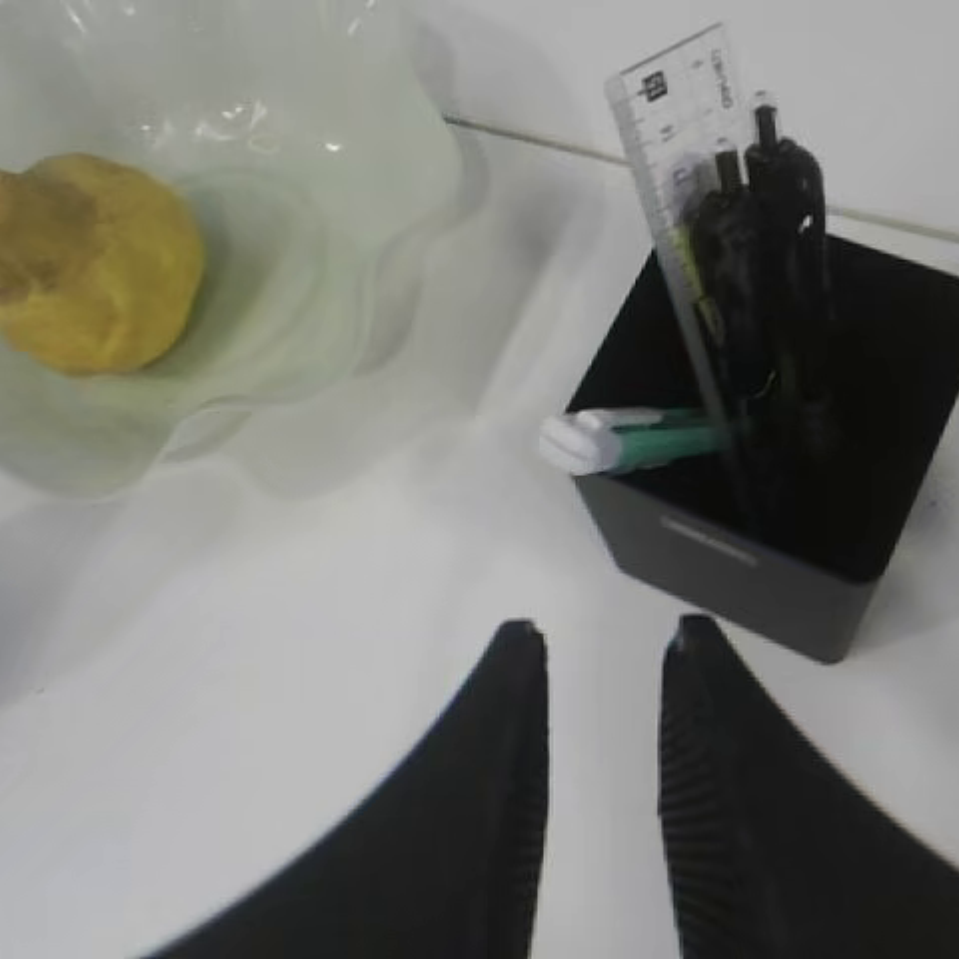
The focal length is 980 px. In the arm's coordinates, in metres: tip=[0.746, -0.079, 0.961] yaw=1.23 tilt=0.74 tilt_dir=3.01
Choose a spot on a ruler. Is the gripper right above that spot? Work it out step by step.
Ruler: pixel (678, 124)
Spot straight below the gripper: (701, 696)
Offset right in the image ≈ 0.009 m, after correcting for the viewing angle (in raw pixels, the point is left of the landing spot)
Offset up in the image ≈ 0.109 m
Image right, in the arm's axes = (cos(yaw), sin(yaw)) = (cos(1.23), sin(1.23)) = (0.334, 0.942)
Image up, in the arm's axes = (-sin(yaw), cos(yaw)) = (-0.942, 0.334)
Move = offset right · image right + offset up · image up = 0.009 · (0.334, 0.942) + 0.109 · (-0.942, 0.334) = (-0.100, 0.045) m
Target = tip + move = (0.746, -0.079) + (-0.100, 0.045) = (0.646, -0.034) m
Length of the move = √((-0.100)² + 0.045²) = 0.110 m
Lined up (within 0.02 m)? 0.110 ≥ 0.02, so no
